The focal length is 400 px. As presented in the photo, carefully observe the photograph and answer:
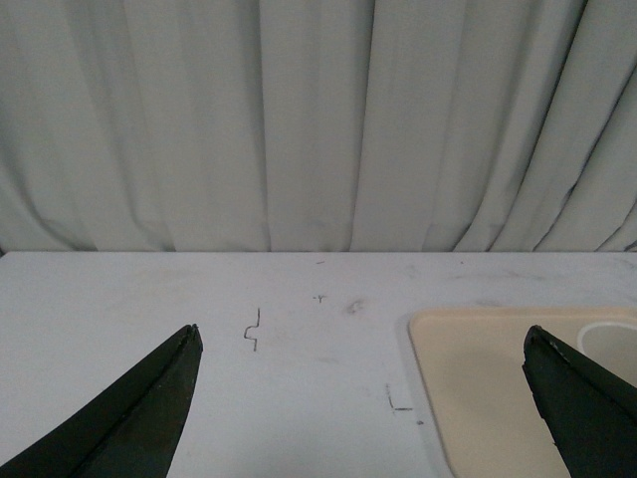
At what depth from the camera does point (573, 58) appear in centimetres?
44.1

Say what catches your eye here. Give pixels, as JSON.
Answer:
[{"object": "plate", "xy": [478, 389]}]

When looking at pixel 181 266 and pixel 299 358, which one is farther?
pixel 181 266

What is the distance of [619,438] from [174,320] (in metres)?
0.469

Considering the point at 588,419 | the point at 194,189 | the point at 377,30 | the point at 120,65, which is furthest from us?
the point at 194,189

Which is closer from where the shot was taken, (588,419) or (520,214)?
(588,419)

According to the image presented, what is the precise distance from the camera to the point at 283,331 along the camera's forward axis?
18.22 inches

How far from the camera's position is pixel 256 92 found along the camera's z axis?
46.1 centimetres

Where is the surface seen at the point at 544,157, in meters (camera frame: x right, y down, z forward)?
(0.292, -0.112, 0.507)

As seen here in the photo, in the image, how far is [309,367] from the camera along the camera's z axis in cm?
41.5

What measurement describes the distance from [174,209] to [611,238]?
0.661m

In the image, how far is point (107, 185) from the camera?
522 mm

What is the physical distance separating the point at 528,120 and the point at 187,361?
0.516 metres

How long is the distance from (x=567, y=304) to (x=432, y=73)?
0.344 meters

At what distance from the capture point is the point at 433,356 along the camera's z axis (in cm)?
43.0

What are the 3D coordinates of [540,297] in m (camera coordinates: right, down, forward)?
(0.299, 0.070, 0.530)

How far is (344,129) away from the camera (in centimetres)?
48.2

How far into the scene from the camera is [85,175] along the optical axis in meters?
0.511
